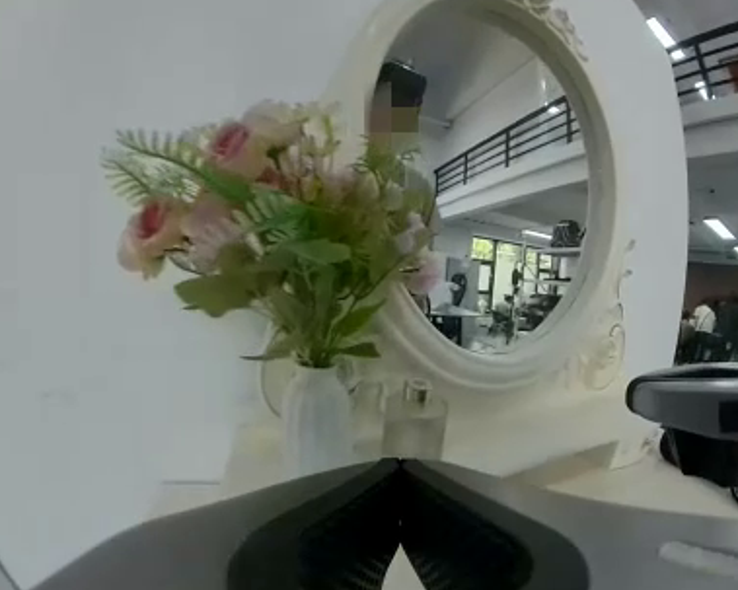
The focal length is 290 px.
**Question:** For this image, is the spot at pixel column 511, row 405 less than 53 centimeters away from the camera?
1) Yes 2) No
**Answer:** 1)

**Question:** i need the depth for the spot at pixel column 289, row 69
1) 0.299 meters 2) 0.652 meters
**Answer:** 1)

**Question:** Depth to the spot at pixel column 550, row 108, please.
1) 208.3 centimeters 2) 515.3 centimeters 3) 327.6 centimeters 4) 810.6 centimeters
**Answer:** 3)

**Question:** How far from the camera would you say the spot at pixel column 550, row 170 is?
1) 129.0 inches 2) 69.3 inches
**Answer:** 1)

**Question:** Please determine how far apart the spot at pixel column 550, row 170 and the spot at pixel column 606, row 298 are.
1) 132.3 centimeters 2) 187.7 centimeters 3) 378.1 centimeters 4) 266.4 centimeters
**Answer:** 3)

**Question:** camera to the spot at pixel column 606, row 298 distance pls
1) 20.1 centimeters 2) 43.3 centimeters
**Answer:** 2)

